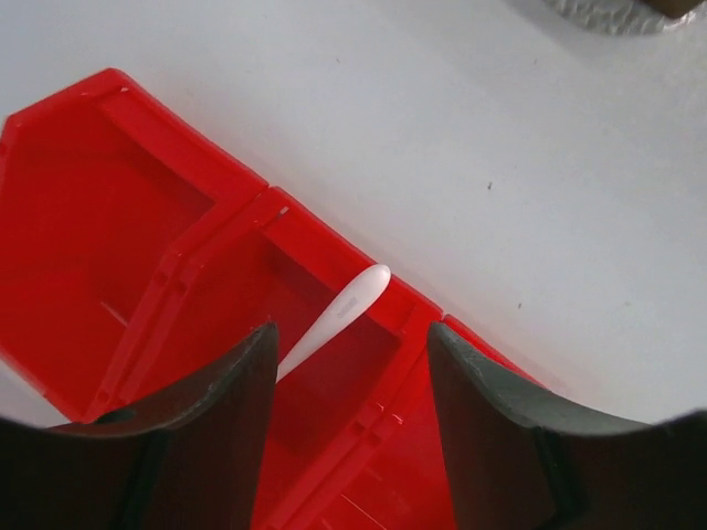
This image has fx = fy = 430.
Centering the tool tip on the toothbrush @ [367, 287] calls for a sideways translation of 0.007m to the right.
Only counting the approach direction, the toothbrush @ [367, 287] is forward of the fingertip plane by 0.039m.
